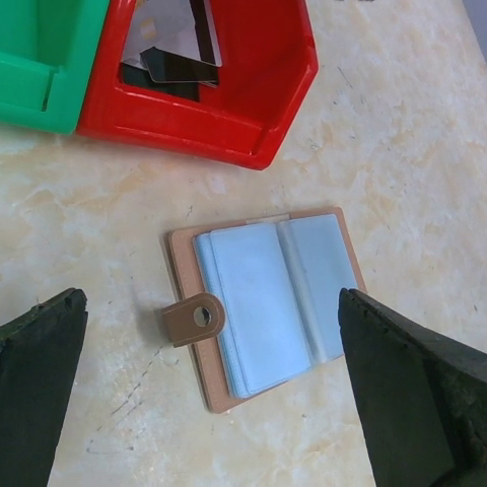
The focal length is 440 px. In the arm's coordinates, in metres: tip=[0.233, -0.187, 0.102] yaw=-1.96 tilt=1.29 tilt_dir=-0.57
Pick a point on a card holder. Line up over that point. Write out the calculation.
Card holder: pixel (208, 352)
Where the gripper would land: (116, 335)
Error right in the picture ≈ 0.053 m
Error up in the picture ≈ -0.005 m
Picture right, in the arm's axes = (cos(yaw), sin(yaw)) = (cos(-1.96), sin(-1.96)) = (-0.379, -0.925)
Picture up, in the arm's axes = (-sin(yaw), cos(yaw)) = (0.925, -0.379)
Move = error right × picture right + error up × picture up = 0.053 × (-0.379, -0.925) + (-0.005) × (0.925, -0.379) = (-0.025, -0.047) m
New position = tip + move = (0.233, -0.187) + (-0.025, -0.047) = (0.208, -0.234) m
Length of the move = √((-0.025)² + (-0.047)²) = 0.053 m
Lined up before the move (within 0.02 m)? 0.053 ≥ 0.02, so no
